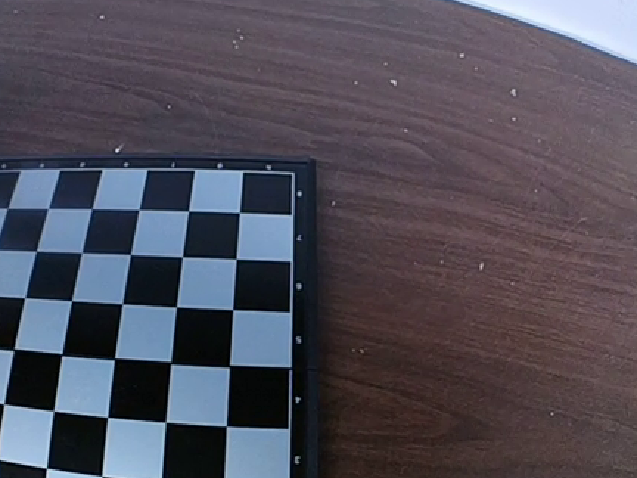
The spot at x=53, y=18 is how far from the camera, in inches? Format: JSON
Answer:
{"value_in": 16.3}
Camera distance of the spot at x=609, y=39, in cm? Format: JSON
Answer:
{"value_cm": 49.5}
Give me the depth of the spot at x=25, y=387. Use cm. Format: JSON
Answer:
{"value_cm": 23.3}
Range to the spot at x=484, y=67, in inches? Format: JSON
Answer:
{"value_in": 16.8}
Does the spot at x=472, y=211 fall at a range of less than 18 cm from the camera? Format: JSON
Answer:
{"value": false}
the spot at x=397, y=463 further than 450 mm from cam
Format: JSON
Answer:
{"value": false}
